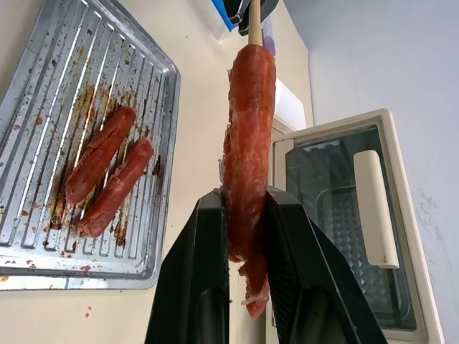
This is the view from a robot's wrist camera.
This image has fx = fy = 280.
The true width of the sausage at <102, 147> is 18 mm.
Comparing the sausage at <102, 147> with the wooden skewer, the nearer to the camera is the wooden skewer.
